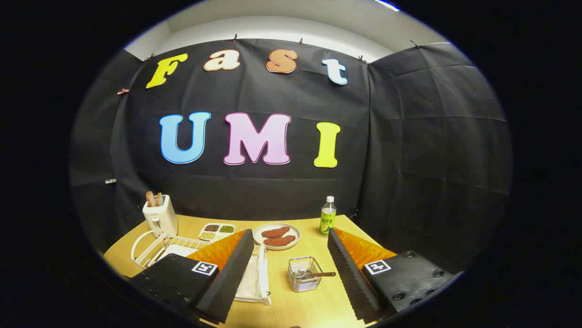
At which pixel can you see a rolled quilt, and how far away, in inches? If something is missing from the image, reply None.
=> None
Point to the green drink bottle, then give the depth in inches. If something is missing from the image, reply None.
=> (x=326, y=218), 22.5 inches
